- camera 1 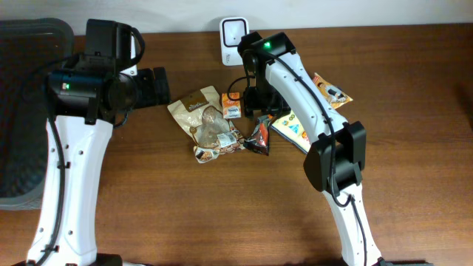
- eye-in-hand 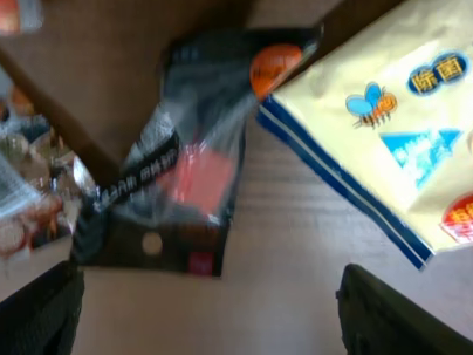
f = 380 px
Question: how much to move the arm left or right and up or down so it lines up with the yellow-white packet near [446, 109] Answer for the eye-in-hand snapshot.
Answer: I'd say 9.2 cm right and 2.2 cm up.

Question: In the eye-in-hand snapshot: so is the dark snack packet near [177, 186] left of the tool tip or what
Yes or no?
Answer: yes

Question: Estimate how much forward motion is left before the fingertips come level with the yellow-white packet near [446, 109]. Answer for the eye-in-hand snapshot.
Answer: It's 6.7 cm.

